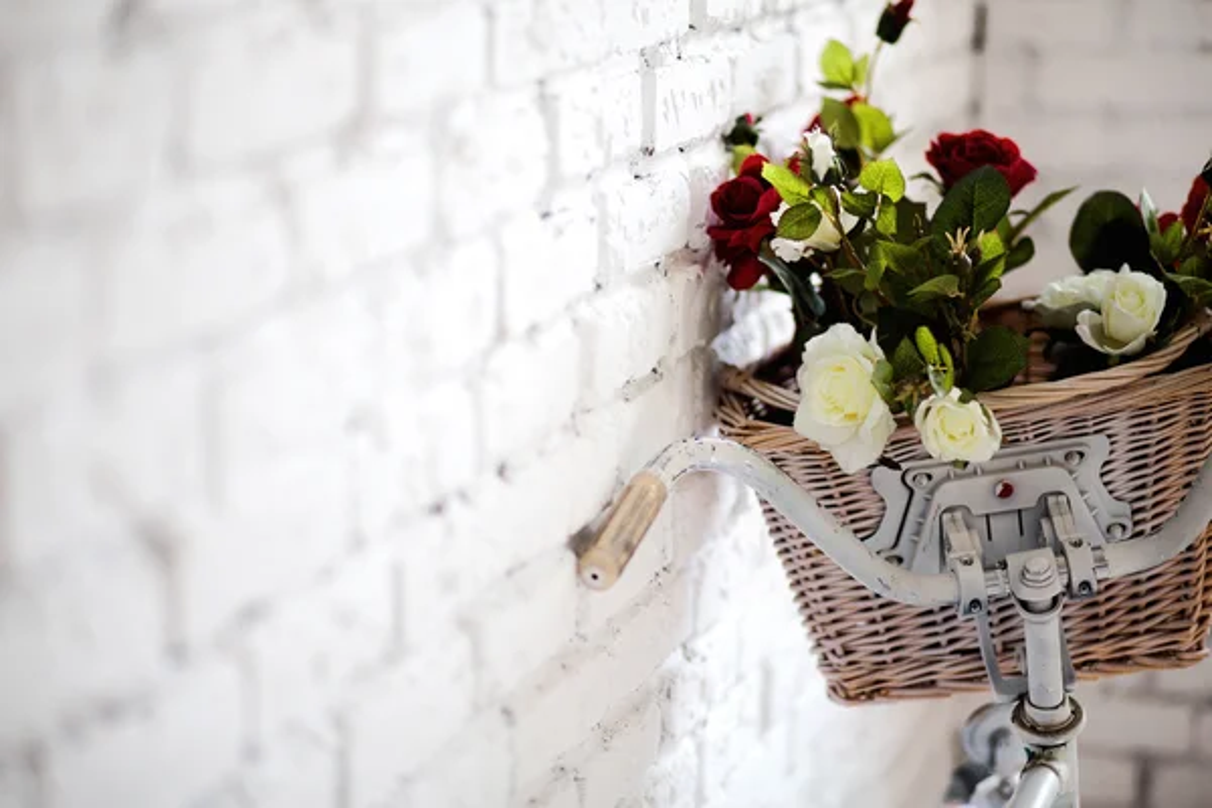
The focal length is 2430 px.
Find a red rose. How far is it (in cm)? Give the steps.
Pixel: (744, 223)
Edges: (736, 287), (750, 156)
Span in the image = sqrt((750 - 736)^2 + (287 - 156)^2) = 132 px
Real span ≈ 9.1 cm
Distance from the camera = focal length * real span / span in the image = 2430 * 9.1 / 132 = 167.5 cm
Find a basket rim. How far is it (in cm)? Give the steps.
Pixel: (1013, 392)
Edges: (726, 388), (1210, 328)
Span in the image = sqrt((1210 - 726)^2 + (388 - 328)^2) = 488 px
Real span ≈ 33.4 cm
Distance from the camera = focal length * real span / span in the image = 2430 * 33.4 / 488 = 166.3 cm
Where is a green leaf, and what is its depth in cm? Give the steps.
Pixel: (1109, 233)
Edges: (1077, 209), (1148, 267)
Span in the image = sqrt((1148 - 1077)^2 + (267 - 209)^2) = 92 px
Real span ≈ 6.7 cm
Distance from the camera = focal length * real span / span in the image = 2430 * 6.7 / 92 = 177.0 cm
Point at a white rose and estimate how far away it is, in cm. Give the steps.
Pixel: (843, 398)
Edges: (831, 328), (855, 469)
Span in the image = sqrt((855 - 831)^2 + (469 - 328)^2) = 143 px
Real span ≈ 9.5 cm
Distance from the camera = focal length * real span / span in the image = 2430 * 9.5 / 143 = 161.4 cm
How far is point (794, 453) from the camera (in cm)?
169.5
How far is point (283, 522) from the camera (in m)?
1.344
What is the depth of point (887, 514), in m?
1.714
